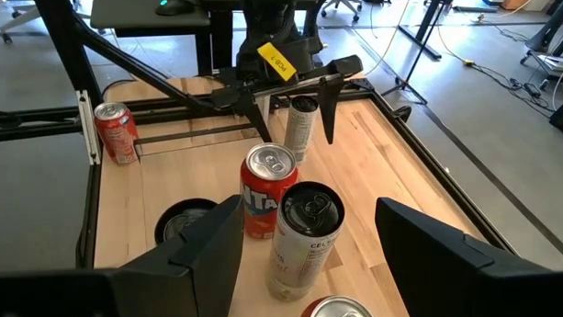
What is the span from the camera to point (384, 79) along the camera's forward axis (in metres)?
2.731

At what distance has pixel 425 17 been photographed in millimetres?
3221

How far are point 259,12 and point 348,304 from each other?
30.1 cm

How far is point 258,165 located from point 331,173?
39.2cm

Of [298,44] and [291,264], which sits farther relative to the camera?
[298,44]

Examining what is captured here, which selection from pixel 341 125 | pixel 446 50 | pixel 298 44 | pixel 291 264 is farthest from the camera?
pixel 446 50

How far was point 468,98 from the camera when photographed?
267.1 centimetres

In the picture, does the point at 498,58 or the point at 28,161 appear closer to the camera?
the point at 28,161

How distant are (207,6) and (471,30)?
413.6 centimetres

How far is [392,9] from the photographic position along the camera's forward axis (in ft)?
13.008

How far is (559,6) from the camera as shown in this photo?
323.1 centimetres

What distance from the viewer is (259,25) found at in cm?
33.8

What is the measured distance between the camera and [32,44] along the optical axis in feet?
7.763

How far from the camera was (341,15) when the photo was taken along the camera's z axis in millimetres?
3626

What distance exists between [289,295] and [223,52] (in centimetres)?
99.0

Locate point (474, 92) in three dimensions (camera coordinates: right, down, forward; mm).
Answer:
(1840, -631, 2759)

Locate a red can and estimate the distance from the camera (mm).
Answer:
(115,134), 570 mm

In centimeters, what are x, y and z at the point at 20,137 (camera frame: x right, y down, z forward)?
(-55.9, -4.5, 64.9)

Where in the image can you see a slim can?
(301, 129)
